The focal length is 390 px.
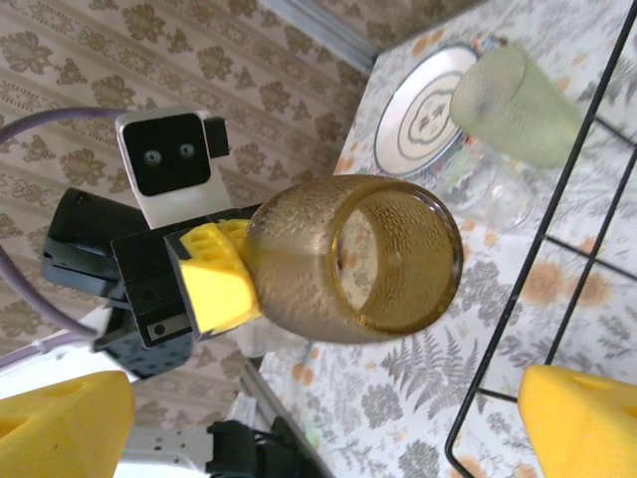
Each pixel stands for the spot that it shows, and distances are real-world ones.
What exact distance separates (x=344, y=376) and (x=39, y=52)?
28.12 inches

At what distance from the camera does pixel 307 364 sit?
649mm

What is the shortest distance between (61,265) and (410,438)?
37.6 cm

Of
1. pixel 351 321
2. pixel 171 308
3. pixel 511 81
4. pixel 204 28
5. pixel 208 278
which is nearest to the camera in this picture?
pixel 351 321

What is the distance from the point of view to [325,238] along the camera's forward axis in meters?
0.12

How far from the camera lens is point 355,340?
128 millimetres

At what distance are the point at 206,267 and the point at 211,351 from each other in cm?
71.4

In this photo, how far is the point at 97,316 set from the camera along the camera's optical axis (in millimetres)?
331

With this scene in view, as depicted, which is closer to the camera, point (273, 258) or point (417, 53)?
point (273, 258)

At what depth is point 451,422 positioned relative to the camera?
38.8 cm

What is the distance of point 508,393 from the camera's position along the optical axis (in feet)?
1.15

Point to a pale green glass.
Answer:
[513,105]

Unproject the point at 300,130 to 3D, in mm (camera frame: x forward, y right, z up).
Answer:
(851, -47, 236)

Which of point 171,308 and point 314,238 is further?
point 171,308

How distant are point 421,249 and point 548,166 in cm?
33.2

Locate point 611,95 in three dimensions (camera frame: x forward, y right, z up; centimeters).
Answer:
(36.2, 27.4, 13.5)

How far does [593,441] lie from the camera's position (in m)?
0.07

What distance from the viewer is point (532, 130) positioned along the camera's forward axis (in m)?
0.34
